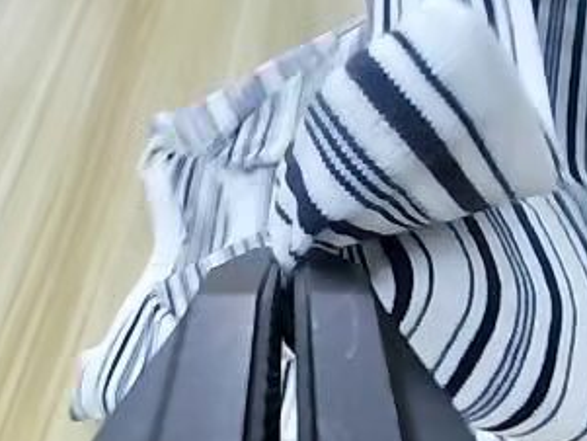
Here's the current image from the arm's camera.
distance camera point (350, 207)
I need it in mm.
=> ~85 mm
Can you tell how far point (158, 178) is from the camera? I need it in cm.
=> ~35.3 cm
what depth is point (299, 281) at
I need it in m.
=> ~0.081 m
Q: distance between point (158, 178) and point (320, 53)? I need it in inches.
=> ~4.7 in
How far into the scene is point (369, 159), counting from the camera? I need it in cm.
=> ~8.1 cm
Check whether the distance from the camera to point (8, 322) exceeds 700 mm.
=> No
